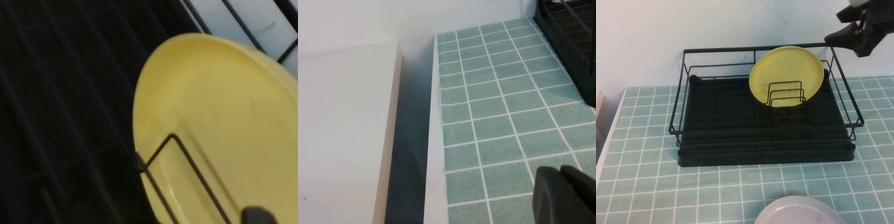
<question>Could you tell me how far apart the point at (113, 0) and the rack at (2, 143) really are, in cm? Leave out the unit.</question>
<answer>18.2</answer>
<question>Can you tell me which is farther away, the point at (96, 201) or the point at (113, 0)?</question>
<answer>point at (113, 0)</answer>
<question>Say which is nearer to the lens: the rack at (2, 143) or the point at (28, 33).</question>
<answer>rack at (2, 143)</answer>
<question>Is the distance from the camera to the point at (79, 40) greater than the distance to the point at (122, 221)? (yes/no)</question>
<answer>yes</answer>
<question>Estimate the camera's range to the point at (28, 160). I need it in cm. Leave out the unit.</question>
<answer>40.9</answer>
